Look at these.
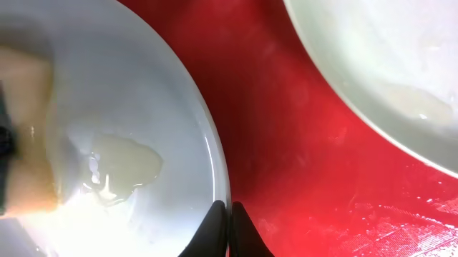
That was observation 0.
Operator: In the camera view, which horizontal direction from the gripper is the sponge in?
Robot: left
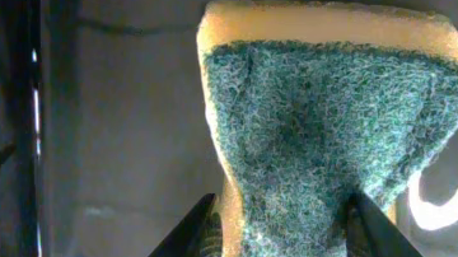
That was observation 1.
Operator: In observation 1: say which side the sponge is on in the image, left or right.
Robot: right
